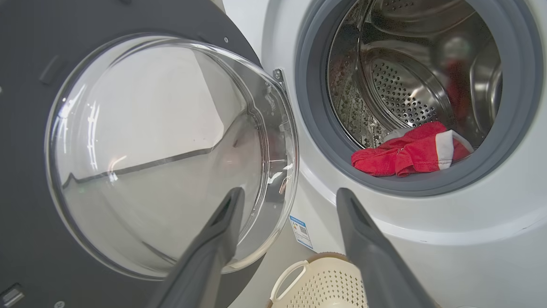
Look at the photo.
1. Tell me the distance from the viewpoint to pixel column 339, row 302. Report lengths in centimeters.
47.2
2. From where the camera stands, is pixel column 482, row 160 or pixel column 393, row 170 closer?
pixel column 482, row 160
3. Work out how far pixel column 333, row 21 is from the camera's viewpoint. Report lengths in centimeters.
32.4
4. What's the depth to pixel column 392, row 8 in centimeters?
46.2
